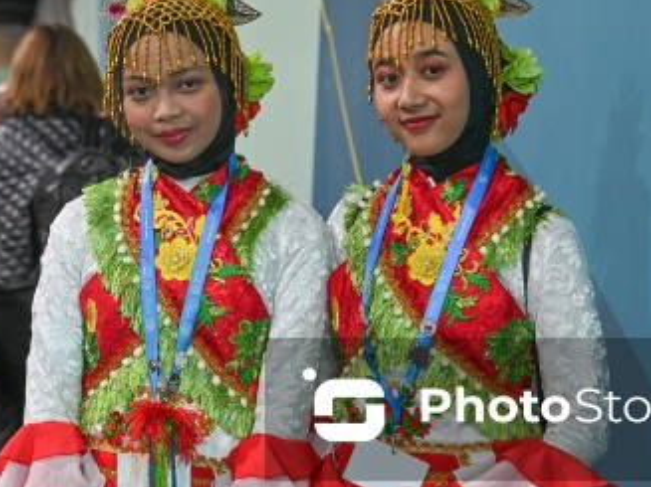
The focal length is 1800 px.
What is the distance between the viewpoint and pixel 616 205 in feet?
9.56

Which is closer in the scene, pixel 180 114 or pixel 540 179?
pixel 180 114

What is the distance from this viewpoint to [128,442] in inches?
95.8

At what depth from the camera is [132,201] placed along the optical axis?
2559 millimetres

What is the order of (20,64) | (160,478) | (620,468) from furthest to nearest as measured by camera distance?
(20,64) → (620,468) → (160,478)

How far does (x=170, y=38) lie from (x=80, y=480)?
2.05ft

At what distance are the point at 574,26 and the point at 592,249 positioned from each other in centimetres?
38

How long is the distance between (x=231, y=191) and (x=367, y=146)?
1511 mm

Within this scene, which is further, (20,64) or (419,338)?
(20,64)

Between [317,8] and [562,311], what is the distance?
2.33m

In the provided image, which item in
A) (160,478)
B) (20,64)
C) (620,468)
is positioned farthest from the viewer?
(20,64)

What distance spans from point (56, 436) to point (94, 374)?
0.12m

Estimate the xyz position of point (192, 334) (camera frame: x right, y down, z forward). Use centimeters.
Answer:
(-18, 12, 244)

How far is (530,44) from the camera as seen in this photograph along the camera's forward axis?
328 cm

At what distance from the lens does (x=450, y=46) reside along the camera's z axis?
8.06ft

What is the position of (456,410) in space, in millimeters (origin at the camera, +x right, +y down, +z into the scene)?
(176, 225, 2431)

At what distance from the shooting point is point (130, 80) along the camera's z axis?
2.55 m

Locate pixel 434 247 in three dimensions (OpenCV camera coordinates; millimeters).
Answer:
(149, 5, 2463)

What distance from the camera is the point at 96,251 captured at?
251 cm

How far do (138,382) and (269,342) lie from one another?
0.19 metres

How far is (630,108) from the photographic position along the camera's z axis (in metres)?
2.85

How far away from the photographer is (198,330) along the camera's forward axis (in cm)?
246

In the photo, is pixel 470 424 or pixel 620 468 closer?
pixel 470 424
